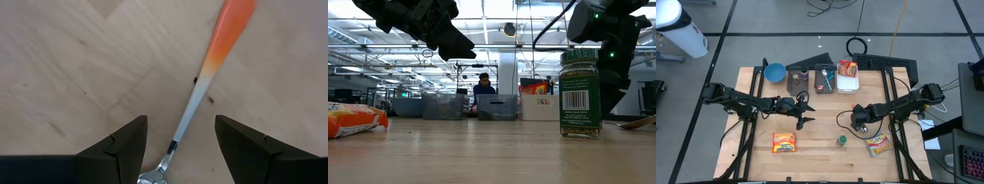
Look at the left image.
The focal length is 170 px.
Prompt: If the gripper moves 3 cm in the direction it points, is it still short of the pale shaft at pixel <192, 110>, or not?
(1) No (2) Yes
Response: (1) No

